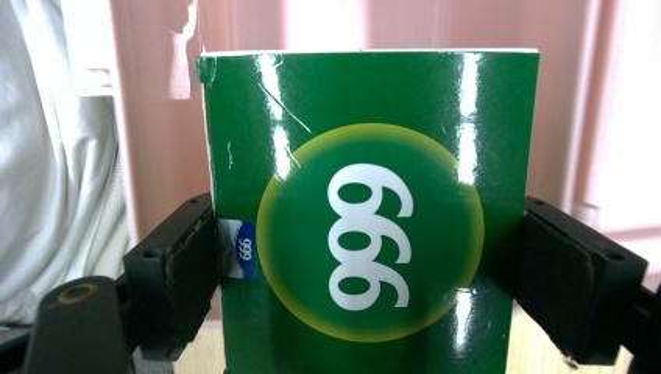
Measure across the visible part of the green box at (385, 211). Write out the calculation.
Actual size: about 7.1 cm
Edge pixels: (215, 211), (523, 211)
Apparent size = 523 - 215 = 308 px
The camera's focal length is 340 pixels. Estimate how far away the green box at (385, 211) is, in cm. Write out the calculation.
Depth = focal length * actual size / apparent size = 340 * 7.1 / 308 = 7.8 cm
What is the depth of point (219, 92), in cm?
7.3
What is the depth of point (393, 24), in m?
0.225
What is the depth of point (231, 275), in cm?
8.2
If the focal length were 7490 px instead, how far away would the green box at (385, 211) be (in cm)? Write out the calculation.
Depth = focal length * actual size / apparent size = 7490 * 7.1 / 308 = 172.7 cm
